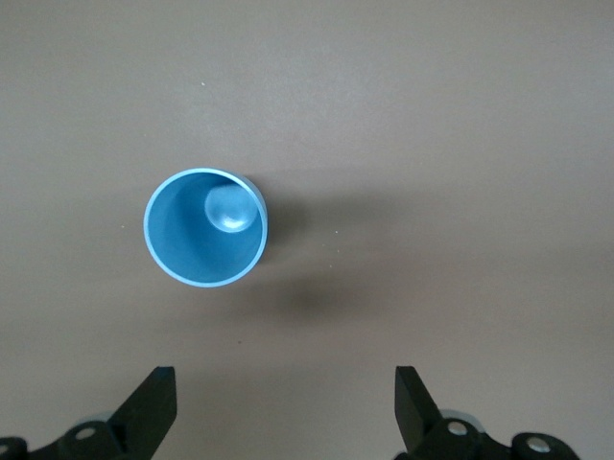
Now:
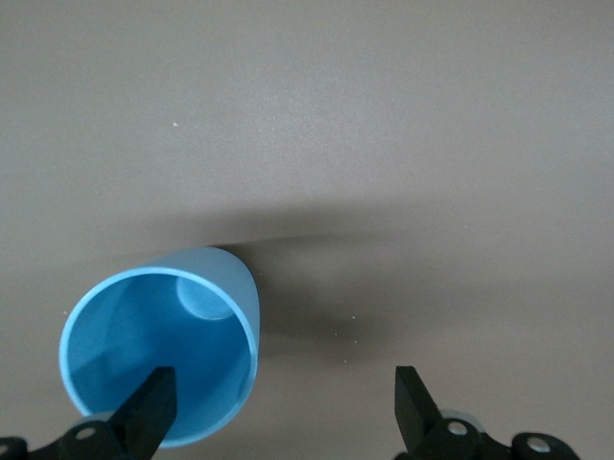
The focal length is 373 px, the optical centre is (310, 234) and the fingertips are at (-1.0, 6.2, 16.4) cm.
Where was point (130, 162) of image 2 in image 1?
[170, 112]
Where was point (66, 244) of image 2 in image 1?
[123, 174]
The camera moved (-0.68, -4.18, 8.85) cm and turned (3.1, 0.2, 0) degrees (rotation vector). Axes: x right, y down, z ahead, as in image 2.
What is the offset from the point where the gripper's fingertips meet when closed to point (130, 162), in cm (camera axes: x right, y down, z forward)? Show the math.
Match in image 1: (170, 112)
Lens distortion: small
Without the rotation = (170, 112) rotated by (-3.1, -0.2, 0) degrees = (171, 134)
Shift in x = 171 − 130 = 41 px
Pixels from centre = 171 − 310 = -139 px
Depth = (focal length × move right − pixels from centre × move ahead) / shift = (373 × (-0.68) − (-139) × 8.85) / 41 = (-253.64 − (-1230.15)) / 41 = 976.51 / 41 = 23.8 cm
Right of the camera = (x − centre x) × depth / focal length = (130 − 310) × 23.8 / 373 = -11.5 cm
Down from the camera = (y − centre y) × depth / focal length = (162 − 234) × 23.8 / 373 = -4.6 cm
From the fingertips = (right, down, depth) − fingertips = (-11.5, -4.6, 23.8) − (-1.0, 6.2, 16.4) = (-10.5, -10.8, 7.4) cm
Would the fingertips close on that exact spot? no
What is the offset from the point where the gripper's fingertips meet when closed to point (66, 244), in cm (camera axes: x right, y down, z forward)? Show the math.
Match in image 1: (123, 174)
Lens distortion: small
Without the rotation = (123, 174) rotated by (-3.1, -0.2, 0) degrees = (123, 194)
Shift in x = 123 − 66 = 57 px
Pixels from centre = 123 − 310 = -187 px
Depth = (focal length × move right − pixels from centre × move ahead) / shift = (373 × (-0.68) − (-187) × 8.85) / 57 = (-253.64 − (-1654.95)) / 57 = 1401.31 / 57 = 24.6 cm
Right of the camera = (x − centre x) × depth / focal length = (66 − 310) × 24.6 / 373 = -16.1 cm
Down from the camera = (y − centre y) × depth / focal length = (244 − 234) × 24.6 / 373 = 0.7 cm
From the fingertips = (right, down, depth) − fingertips = (-16.1, 0.7, 24.6) − (-1.0, 6.2, 16.4) = (-15.1, -5.5, 8.2) cm
Would the fingertips close on that exact spot? no
